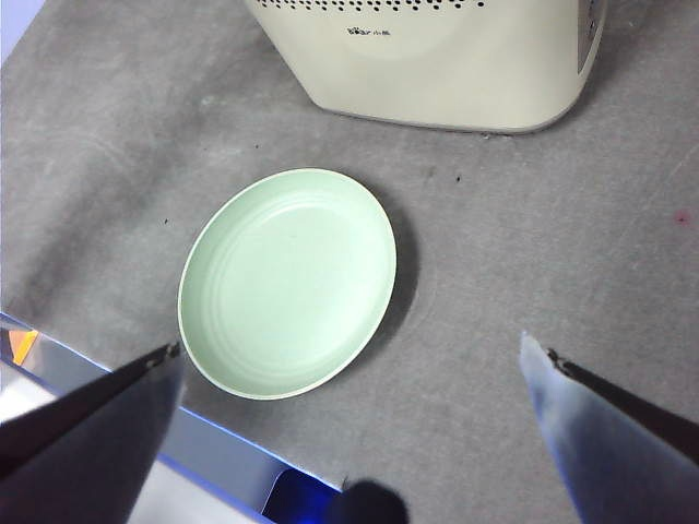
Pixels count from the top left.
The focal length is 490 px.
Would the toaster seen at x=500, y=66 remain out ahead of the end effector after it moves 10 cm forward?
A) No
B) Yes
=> B) Yes
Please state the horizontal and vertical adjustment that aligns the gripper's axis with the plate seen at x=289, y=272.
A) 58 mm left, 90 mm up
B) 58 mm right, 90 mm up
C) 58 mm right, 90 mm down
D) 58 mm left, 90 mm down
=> D) 58 mm left, 90 mm down
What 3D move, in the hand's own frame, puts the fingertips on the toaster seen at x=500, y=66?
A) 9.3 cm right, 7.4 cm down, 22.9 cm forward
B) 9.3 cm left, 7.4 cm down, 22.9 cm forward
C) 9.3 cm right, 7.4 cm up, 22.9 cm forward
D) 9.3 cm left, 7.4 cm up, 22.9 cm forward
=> C) 9.3 cm right, 7.4 cm up, 22.9 cm forward
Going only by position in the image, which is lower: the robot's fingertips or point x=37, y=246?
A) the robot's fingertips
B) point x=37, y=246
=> A) the robot's fingertips
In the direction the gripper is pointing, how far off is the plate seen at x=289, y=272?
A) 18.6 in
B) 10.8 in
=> B) 10.8 in
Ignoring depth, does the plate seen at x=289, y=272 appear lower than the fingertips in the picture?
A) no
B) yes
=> A) no
